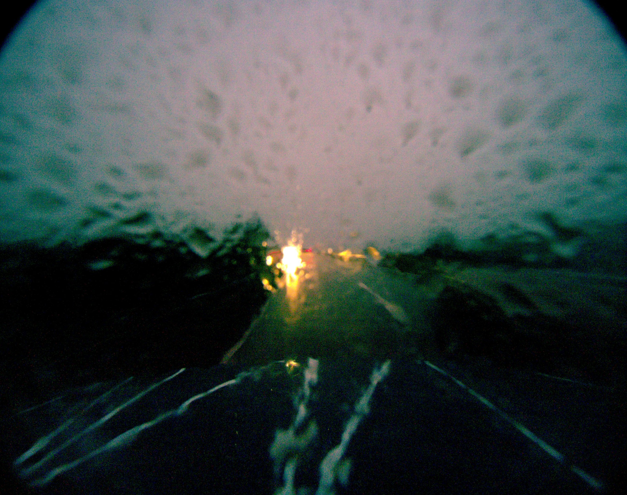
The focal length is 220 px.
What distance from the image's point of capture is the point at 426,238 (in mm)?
23730

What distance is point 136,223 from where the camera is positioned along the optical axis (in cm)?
1288

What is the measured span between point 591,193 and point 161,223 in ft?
54.1

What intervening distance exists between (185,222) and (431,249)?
22621 millimetres

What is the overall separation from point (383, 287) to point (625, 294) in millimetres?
6729

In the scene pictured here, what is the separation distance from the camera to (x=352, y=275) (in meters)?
12.9

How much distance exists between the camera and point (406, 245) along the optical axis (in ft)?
191

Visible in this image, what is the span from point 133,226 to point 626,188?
16.8 m

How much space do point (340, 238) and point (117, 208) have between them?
15.3 m

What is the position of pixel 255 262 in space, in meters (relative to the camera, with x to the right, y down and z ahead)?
(-6.34, 1.37, 23.42)

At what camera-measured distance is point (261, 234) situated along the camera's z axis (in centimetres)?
2736

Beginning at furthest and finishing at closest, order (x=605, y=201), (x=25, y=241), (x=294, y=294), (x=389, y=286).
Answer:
1. (x=25, y=241)
2. (x=389, y=286)
3. (x=294, y=294)
4. (x=605, y=201)

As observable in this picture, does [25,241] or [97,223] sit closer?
[97,223]

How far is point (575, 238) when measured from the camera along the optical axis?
245 centimetres

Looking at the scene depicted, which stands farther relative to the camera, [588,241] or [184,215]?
[184,215]

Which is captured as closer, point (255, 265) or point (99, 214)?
point (99, 214)

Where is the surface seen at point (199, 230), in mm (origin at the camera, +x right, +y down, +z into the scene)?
(-8775, -1490, 16713)

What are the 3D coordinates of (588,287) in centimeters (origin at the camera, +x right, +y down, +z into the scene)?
(302, 42, 243)

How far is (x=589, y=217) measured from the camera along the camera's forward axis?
92.0 inches

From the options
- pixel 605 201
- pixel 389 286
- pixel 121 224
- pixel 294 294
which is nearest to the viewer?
pixel 605 201

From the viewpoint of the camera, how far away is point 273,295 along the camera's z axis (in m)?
8.13

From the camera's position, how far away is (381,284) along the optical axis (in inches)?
371

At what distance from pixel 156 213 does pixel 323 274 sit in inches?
544
